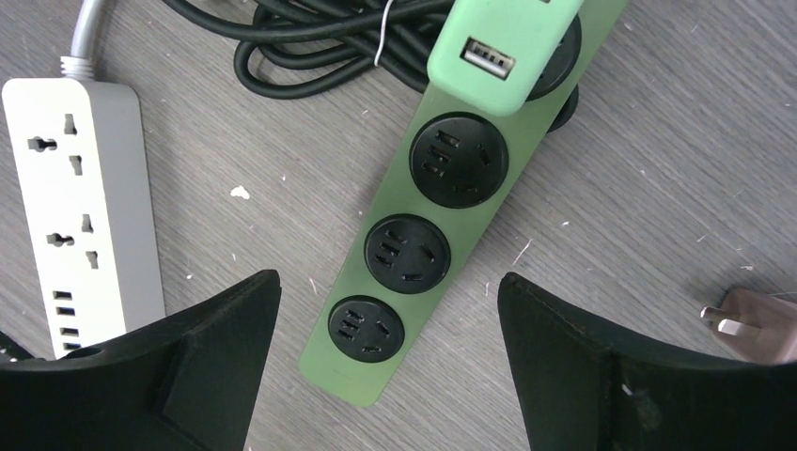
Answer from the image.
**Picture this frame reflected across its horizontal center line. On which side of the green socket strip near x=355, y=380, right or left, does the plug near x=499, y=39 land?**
right

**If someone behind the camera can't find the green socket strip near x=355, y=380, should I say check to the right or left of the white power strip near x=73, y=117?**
right

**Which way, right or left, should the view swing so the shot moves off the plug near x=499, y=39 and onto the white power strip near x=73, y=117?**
left

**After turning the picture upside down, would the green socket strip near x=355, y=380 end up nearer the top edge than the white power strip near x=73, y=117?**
yes

